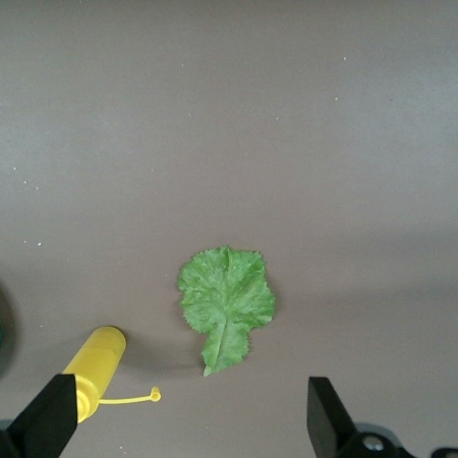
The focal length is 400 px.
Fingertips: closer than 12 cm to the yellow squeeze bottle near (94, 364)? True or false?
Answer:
false
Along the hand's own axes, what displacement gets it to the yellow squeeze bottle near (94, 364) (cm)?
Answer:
12.1 cm to the left, then 9.7 cm down, then 23.8 cm forward
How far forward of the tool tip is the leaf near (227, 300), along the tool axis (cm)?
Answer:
32.7 cm
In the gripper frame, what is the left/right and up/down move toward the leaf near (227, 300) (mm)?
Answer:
20 mm to the right, then 52 mm down
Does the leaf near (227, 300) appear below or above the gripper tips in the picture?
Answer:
above
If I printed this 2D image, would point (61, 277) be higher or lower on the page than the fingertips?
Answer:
higher
